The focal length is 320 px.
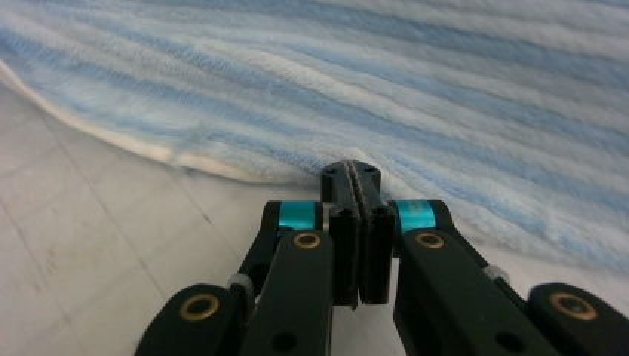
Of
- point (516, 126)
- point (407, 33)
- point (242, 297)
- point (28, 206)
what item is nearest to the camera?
point (242, 297)

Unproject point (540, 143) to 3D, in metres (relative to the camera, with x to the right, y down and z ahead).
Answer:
(0.093, -0.014, 0.131)

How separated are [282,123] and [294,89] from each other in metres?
0.019

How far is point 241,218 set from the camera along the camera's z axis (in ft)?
0.359

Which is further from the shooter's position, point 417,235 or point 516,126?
point 516,126

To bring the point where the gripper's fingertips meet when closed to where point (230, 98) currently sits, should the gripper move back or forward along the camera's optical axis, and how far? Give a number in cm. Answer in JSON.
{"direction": "forward", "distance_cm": 2.1}

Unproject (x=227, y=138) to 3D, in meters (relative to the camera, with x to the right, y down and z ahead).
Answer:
(-0.033, -0.015, 0.124)

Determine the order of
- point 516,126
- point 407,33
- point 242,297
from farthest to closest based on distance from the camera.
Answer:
point 407,33 → point 516,126 → point 242,297

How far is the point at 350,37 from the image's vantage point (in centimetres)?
15.5

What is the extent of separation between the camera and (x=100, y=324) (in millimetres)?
93

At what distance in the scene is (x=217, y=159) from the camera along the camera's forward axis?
4.69 inches

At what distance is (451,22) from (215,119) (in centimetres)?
12.8

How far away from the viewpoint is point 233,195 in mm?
113

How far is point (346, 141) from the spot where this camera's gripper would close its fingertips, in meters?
0.025

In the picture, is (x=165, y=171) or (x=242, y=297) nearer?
(x=242, y=297)

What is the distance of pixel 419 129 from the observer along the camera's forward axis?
13.1 cm

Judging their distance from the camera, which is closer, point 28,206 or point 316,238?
point 316,238

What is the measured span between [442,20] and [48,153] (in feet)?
0.606

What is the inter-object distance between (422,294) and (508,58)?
0.466 ft

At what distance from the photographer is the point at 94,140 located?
0.397 ft

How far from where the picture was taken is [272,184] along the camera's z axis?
0.376ft

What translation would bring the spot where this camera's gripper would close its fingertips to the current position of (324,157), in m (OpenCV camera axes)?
(-0.005, -0.014, 0.009)

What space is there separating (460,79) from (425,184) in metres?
0.060

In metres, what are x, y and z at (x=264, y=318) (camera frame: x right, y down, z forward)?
(-0.008, 0.022, 0.050)

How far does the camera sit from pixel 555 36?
163 mm

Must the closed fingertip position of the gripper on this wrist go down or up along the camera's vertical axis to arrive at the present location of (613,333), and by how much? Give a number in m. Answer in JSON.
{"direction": "down", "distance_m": 0.017}

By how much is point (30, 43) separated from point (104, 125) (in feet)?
0.203
